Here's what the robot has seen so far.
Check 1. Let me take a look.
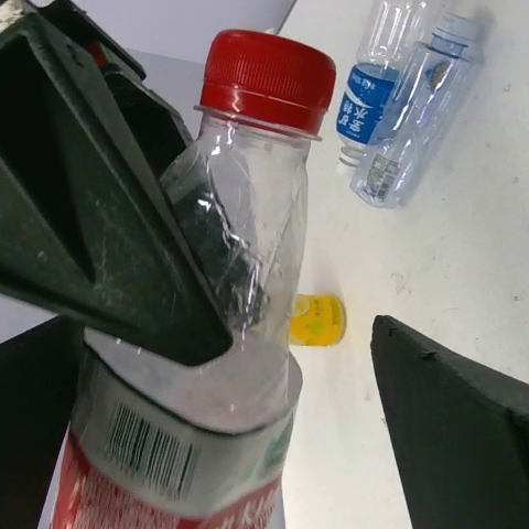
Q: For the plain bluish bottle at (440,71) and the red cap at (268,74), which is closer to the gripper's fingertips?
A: The red cap.
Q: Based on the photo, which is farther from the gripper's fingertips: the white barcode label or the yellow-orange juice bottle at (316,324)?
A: The yellow-orange juice bottle.
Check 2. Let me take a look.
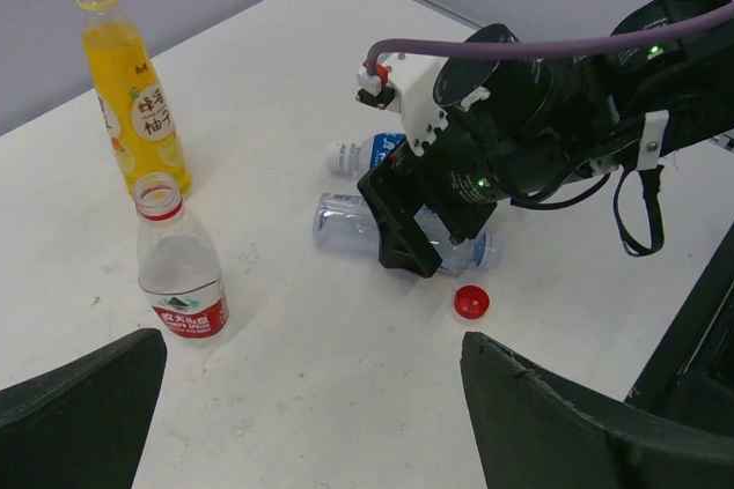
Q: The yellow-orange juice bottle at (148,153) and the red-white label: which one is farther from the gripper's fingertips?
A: The yellow-orange juice bottle.
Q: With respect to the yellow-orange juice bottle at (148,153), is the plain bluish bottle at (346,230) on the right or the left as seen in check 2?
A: Right.
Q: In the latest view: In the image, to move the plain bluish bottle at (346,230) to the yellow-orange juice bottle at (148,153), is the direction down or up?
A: Up.
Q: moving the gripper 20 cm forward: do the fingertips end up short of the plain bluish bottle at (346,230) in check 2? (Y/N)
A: Y.
